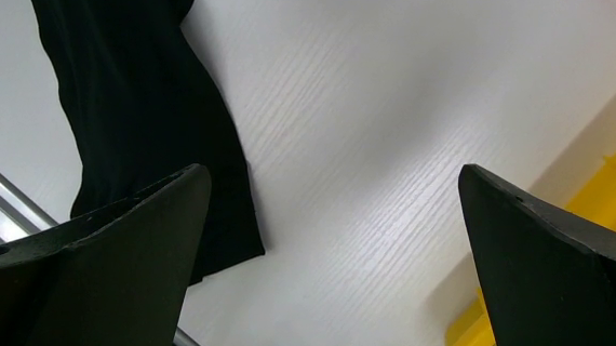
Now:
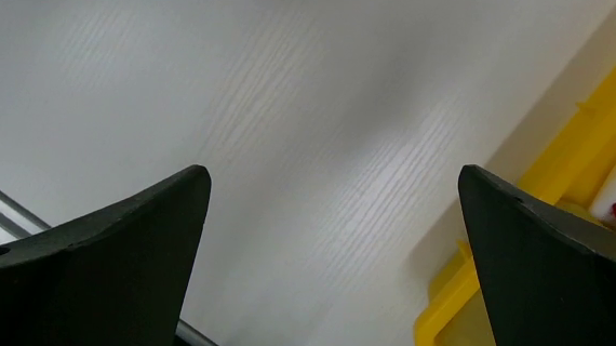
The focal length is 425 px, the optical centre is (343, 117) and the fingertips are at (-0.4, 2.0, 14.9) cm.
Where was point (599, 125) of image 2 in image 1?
out of view
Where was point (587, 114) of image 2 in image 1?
[614, 169]
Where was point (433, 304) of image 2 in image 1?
out of view
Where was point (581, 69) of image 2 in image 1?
[610, 122]
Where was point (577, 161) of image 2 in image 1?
[601, 220]
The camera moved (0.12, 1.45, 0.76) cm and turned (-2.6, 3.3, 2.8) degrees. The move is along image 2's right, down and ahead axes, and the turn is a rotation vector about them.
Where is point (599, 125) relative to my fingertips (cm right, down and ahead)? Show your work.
Same point in image 1: out of view, so can't triangulate
Estimated depth ≈ 23.6 cm
Right of the camera ≈ 14.4 cm
Down from the camera ≈ 0.5 cm
From the fingertips = (right, down, depth) − fingertips = (14.4, 0.5, 23.6) − (-0.4, 2.0, 14.9) = (14.8, -1.5, 8.7) cm
Would closing now pinch that exact spot? no
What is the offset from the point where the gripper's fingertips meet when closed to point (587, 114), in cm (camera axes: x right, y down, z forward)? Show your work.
Same point in image 1: (614, 169)
Lens distortion: small
Corrected for the turn = (614, 169) rotated by (2.6, -3.3, -2.8) degrees = (581, 136)
Shift in y = 136 − 114 = 22 px
Pixels from centre = 136 − 117 = 19 px
Depth = (focal length × move down − pixels from centre × move ahead) / shift = (425 × 1.45 − 19 × 0.76) / 22 = (616.25 − 14.44) / 22 = 601.81 / 22 = 27.4 cm
Right of the camera ≈ 15.9 cm
Down from the camera ≈ -0.2 cm
From the fingertips = (right, down, depth) − fingertips = (15.9, -0.2, 27.4) − (-0.4, 2.0, 14.9) = (16.3, -2.2, 12.5) cm
Would closing now pinch that exact spot? no
